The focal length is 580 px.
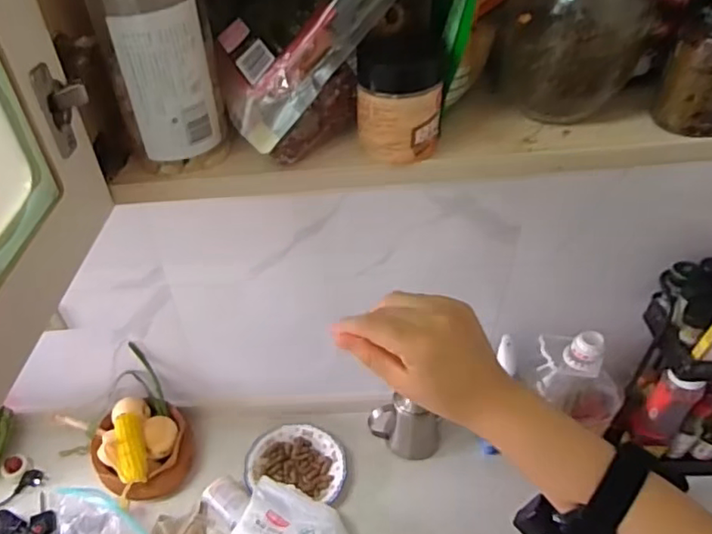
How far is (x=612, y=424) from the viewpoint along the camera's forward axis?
107.3 centimetres

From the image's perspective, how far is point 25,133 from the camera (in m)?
0.345

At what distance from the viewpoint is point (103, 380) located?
115.6cm

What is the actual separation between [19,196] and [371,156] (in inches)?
10.13

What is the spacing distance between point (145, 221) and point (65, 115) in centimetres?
47.1

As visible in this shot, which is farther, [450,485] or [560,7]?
[450,485]

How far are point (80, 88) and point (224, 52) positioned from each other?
0.115 metres

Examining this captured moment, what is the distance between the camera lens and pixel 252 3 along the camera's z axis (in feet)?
1.493

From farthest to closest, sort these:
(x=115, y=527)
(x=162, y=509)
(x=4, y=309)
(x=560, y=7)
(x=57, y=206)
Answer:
(x=162, y=509), (x=115, y=527), (x=560, y=7), (x=57, y=206), (x=4, y=309)

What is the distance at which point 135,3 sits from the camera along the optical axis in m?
0.391

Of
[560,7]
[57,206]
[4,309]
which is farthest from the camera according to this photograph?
[560,7]

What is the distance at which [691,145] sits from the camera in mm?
477

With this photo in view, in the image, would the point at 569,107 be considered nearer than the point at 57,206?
No

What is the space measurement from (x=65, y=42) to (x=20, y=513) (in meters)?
0.867

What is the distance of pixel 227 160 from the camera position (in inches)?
19.01

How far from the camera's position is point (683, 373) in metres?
0.909

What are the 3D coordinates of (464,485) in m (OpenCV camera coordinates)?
(0.175, 0.369, 0.970)

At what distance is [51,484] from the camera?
979mm

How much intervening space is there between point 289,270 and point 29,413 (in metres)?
0.636

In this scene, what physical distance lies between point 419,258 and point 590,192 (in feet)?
0.839

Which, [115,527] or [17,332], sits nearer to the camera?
[17,332]

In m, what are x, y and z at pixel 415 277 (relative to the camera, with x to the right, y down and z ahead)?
(0.091, 0.021, 0.985)

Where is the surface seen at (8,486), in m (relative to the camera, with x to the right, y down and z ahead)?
(-0.662, 0.418, 0.977)
